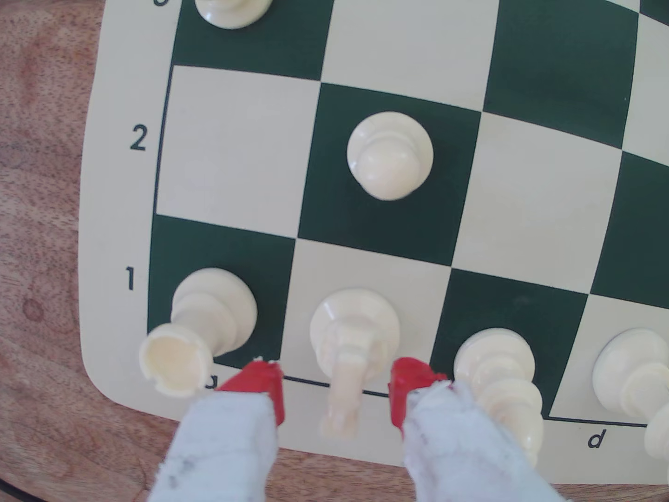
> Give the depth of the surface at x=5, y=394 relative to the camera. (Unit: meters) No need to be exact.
about 0.16 m
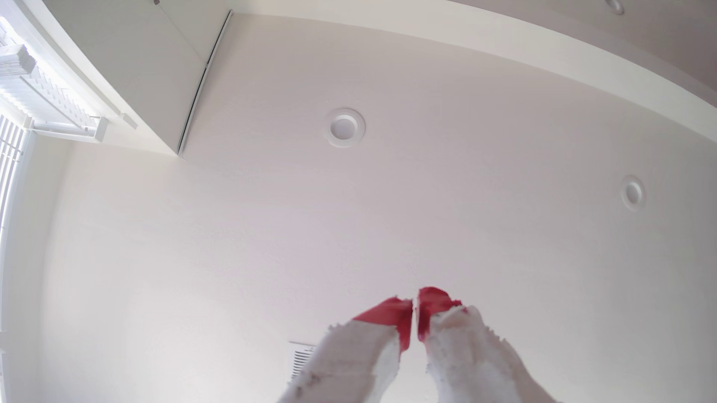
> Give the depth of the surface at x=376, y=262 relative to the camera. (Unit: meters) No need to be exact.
about 0.78 m
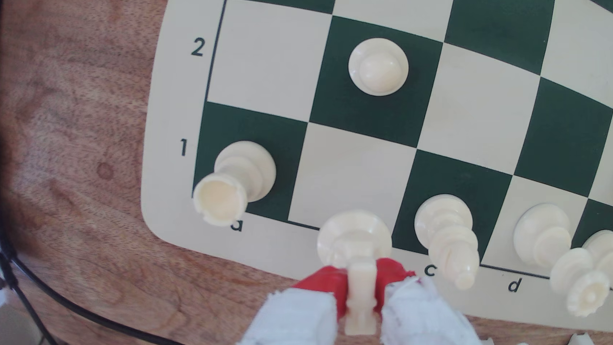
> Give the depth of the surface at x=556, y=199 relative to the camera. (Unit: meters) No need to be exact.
about 0.14 m
